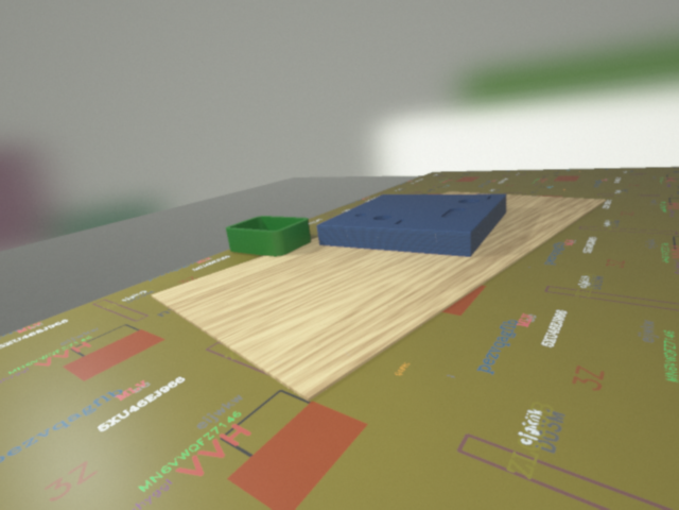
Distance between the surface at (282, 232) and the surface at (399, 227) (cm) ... 14.8 centimeters
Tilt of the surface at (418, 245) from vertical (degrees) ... 0°
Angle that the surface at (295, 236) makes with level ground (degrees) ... 90°
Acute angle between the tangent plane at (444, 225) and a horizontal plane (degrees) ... 1°
